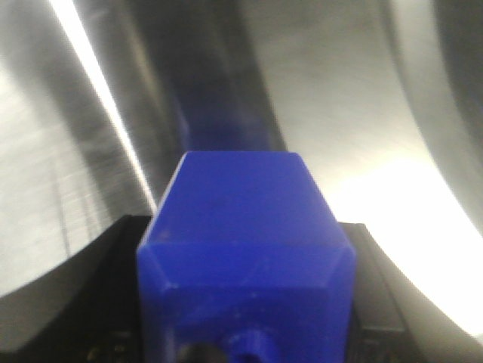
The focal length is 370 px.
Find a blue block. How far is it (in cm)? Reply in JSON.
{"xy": [247, 256], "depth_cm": 7.2}
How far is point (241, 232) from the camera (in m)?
0.077
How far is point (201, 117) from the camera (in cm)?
15.8
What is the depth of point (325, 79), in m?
0.158
